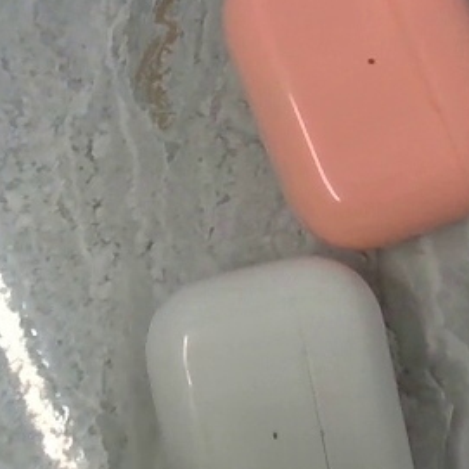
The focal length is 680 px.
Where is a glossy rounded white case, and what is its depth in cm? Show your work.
Position in the image: (279, 421)
Opposite edges: (166, 451), (398, 404)
Apparent span = sqrt((398 - 166)**2 + (451 - 404)**2) = 237 px
Actual span ~ 4.3 cm
Depth = focal length * actual span / apparent span = 680 * 4.3 / 237 = 12.3 cm
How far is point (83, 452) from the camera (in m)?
0.139
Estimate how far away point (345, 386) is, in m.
0.117
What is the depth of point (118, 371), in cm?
13.9
